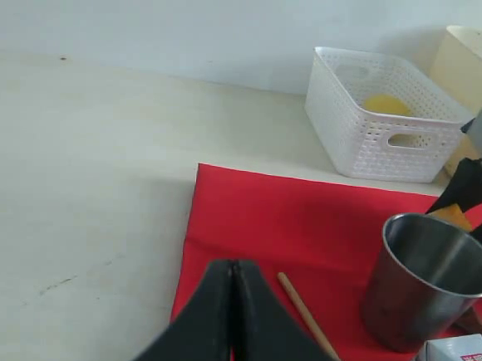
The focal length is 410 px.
Q1. To tow the cup toward the nearer side edge of the picture, do you pull it right?
(A) no
(B) yes
A1. (B)

Q2. To push the white basket at (368,144) aside, should the gripper travel along the left or right part of the frame?
(A) right
(B) left
A2. (A)

